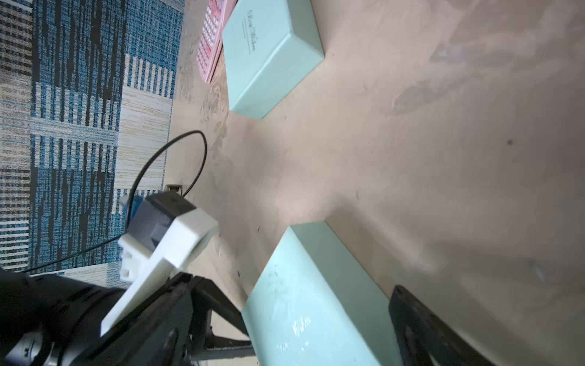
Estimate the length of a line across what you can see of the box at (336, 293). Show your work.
Real span ≈ 9.3 cm
Edges: (250, 293), (384, 293)
Span in pixels = 384 - 250 = 134 px
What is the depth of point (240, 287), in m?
0.239
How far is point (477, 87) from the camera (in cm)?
9.6
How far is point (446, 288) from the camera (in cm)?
10.0
